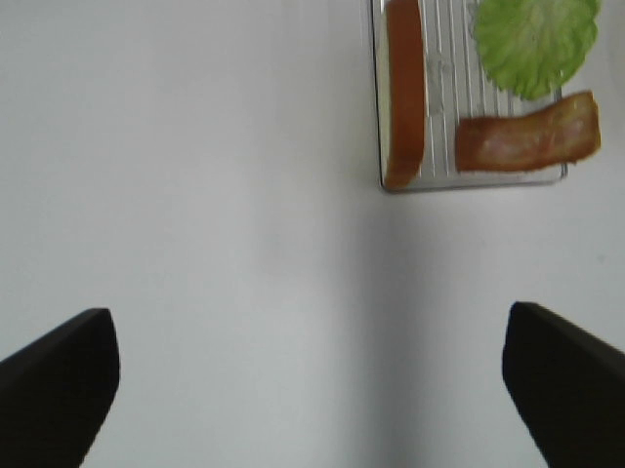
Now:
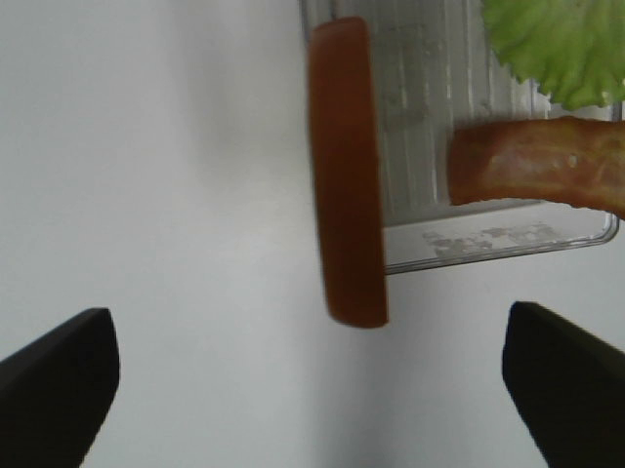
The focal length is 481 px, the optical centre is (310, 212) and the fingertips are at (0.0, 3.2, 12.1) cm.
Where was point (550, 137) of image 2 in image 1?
[522, 127]
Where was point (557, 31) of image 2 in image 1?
[522, 57]
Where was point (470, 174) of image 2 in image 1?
[470, 150]
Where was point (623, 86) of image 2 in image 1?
[560, 76]
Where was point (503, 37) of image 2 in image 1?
[490, 62]
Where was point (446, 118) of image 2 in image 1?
[454, 114]
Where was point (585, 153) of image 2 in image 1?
[543, 129]
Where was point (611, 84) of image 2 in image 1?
[554, 78]
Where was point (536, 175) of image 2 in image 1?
[514, 155]
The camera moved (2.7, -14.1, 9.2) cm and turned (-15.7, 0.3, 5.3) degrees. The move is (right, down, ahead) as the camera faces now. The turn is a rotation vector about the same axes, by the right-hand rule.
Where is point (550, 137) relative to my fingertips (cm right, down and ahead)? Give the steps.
Match in image 1: (522, 127)
Lens distortion: small
Corrected for the turn = (522, 127) rotated by (15.7, -0.3, -5.3) degrees = (524, -41)
Shift in y = -41 - 137 = -178 px
Pixels from centre = -41 - 212 = -253 px
Depth = (focal length * move down - pixels from centre * move ahead) / shift = (481 * (-14.1) - (-253) * 9.2) / (-178) = (-6782.1 - (-2327.6)) / (-178) = -4454.5 / (-178) = 25.0 cm
Right of the camera: about 12.3 cm
Down from the camera: about -3.8 cm
From the fingertips = (right, down, depth) - fingertips = (12.3, -3.8, 25.0) - (0.0, 3.2, 12.1) = (12.3, -7.0, 12.9) cm
If I closed now, would that point be between the fingertips? no
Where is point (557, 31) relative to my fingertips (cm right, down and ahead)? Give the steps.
Match in image 1: (522, 57)
Lens distortion: small
Corrected for the turn = (522, 57) rotated by (15.7, -0.3, -5.3) degrees = (526, -130)
Shift in y = -130 - 31 = -161 px
Pixels from centre = -130 - 212 = -342 px
Depth = (focal length * move down - pixels from centre * move ahead) / shift = (481 * (-14.1) - (-342) * 9.2) / (-161) = (-6782.1 - (-3146.4)) / (-161) = -3635.7 / (-161) = 22.6 cm
Right of the camera: about 11.5 cm
Down from the camera: about -8.4 cm
From the fingertips = (right, down, depth) - fingertips = (11.5, -8.4, 22.6) - (0.0, 3.2, 12.1) = (11.5, -11.6, 10.5) cm
If I closed now, would that point be between the fingertips? no
